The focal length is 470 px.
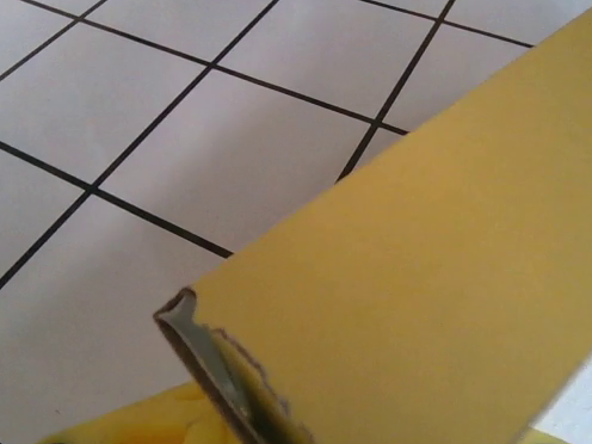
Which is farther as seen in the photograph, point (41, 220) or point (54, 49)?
point (54, 49)

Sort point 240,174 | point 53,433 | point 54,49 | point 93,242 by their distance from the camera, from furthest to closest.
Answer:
point 54,49, point 240,174, point 93,242, point 53,433

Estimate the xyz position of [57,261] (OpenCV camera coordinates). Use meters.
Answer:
(-0.100, 0.017, 0.196)

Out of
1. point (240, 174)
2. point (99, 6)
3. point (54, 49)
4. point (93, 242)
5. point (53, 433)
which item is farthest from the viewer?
point (99, 6)

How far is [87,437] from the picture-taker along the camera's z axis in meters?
0.067

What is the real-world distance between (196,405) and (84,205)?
6.37 inches

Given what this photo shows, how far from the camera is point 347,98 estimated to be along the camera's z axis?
250 mm

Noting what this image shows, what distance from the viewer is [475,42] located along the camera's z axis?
0.906 ft

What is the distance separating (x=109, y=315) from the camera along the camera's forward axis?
182mm

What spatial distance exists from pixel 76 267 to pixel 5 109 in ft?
0.376

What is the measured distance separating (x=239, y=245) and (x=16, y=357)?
9.4 cm

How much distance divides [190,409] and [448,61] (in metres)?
0.249

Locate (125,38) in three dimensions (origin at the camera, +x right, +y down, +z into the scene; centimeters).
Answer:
(-10.2, -11.0, 28.1)

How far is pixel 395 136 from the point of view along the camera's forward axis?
0.234 metres

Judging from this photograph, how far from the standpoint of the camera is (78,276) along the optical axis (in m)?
0.192

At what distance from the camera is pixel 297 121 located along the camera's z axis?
0.790ft

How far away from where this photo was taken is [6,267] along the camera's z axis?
0.195 metres

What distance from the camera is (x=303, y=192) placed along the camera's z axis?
0.215 meters

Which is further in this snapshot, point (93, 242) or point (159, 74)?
point (159, 74)

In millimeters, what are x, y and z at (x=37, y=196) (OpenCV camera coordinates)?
(-119, -12, 215)

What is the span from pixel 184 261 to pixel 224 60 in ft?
0.431

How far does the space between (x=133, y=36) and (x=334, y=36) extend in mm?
121

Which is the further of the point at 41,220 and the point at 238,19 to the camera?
the point at 238,19
